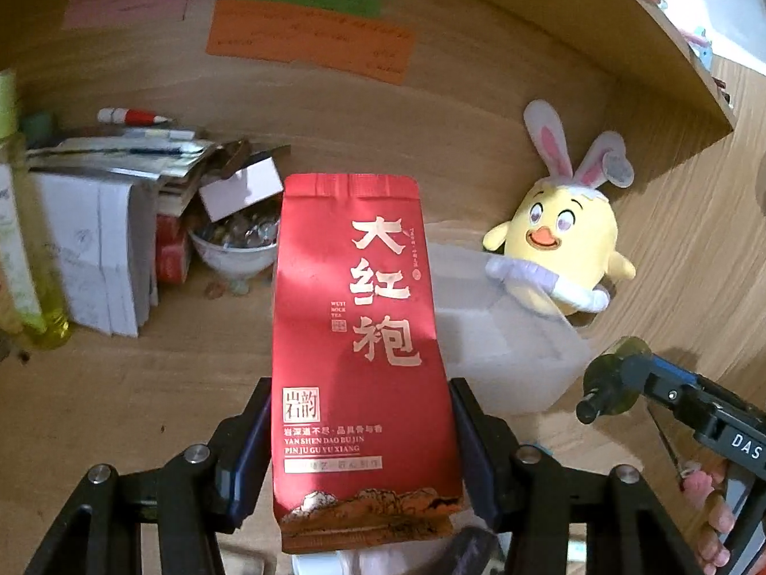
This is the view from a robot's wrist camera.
Which is it in the photo: is the red tea pouch to the left or to the right of the yellow chick plush? Format: JSON
Answer:
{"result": "left"}
For the red tea pouch to reach the yellow chick plush, which depth direction relative to the camera is needed: farther or closer? Format: JSON
Answer:
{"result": "farther"}
Is the red tea pouch wider than a width of 3 cm? Format: JSON
Answer:
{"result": true}
When the yellow chick plush is moved to the red tea pouch, is the motion up or down in the image? Format: JSON
Answer:
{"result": "down"}
